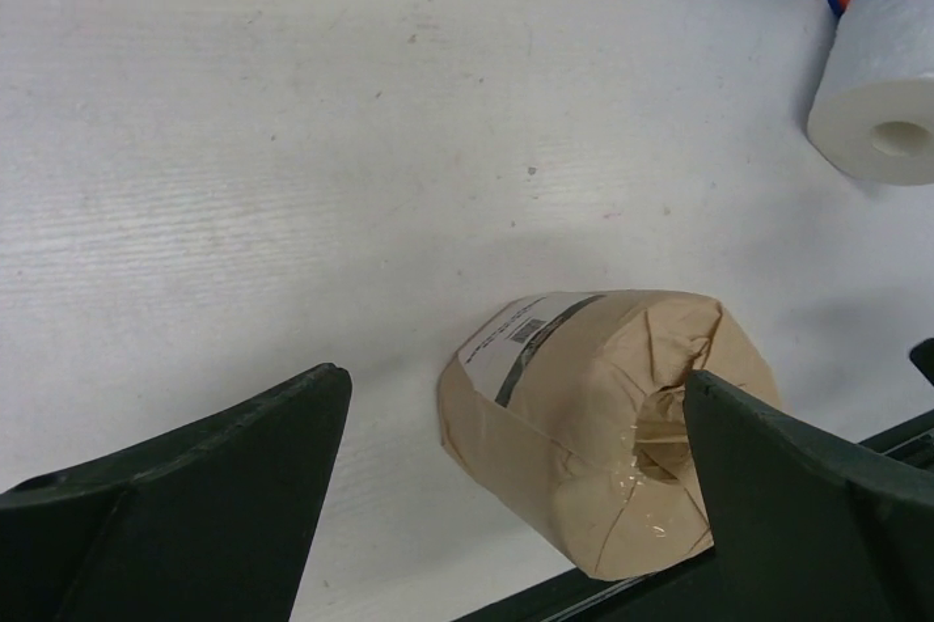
Question: Approach-axis distance from fingertips to the printed tan roll at 561,383, please. Measure in millimetres.
Answer: 25 mm.

Question: If the gripper moves 110 mm in the direction it points, is it still short of the white roll at 922,81, or not?
1. Yes
2. No
Answer: 1. Yes

Question: Relative to where the hand is now, is the printed tan roll at 561,383 left or right?
1. left
2. right
Answer: 2. right

Question: Tell me the sideways offset of the white roll at 922,81 relative to the end effector.
1. left: 225 mm
2. right: 225 mm
Answer: 2. right: 225 mm

